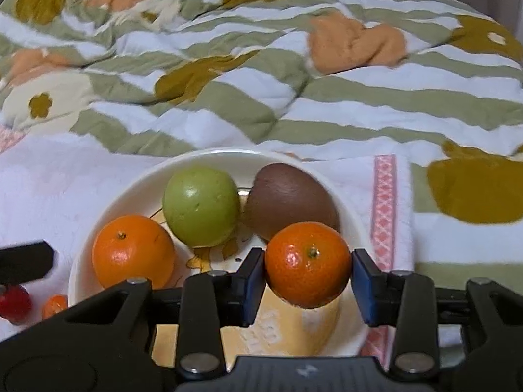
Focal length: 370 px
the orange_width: 0.031 m.
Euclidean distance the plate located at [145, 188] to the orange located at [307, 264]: 0.185 m.
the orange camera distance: 0.124 m.
